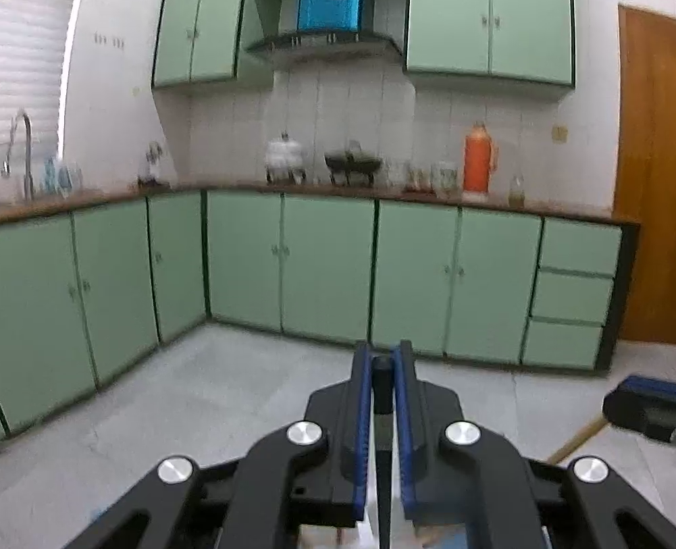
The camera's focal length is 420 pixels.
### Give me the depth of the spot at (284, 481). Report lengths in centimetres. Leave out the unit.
7

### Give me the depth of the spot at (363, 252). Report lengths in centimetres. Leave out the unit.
189

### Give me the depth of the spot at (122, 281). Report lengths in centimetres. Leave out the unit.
159

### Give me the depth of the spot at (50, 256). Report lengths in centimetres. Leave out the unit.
121

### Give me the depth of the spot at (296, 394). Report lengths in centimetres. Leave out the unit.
165

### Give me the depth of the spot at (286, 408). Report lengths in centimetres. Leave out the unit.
154

